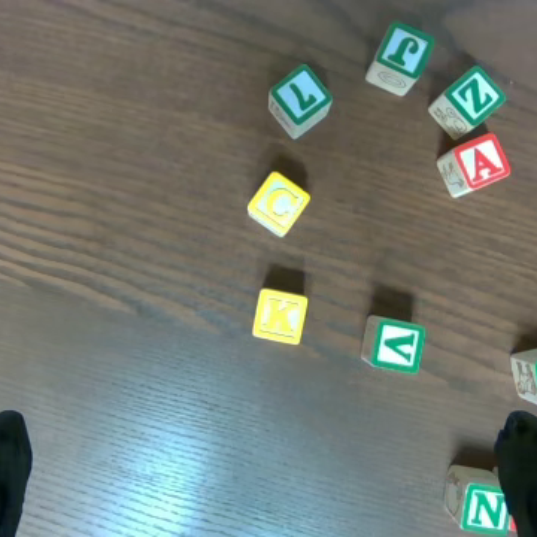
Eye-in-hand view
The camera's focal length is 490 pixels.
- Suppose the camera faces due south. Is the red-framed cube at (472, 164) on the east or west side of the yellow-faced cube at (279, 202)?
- west
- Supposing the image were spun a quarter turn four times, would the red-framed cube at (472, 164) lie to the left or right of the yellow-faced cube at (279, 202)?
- right
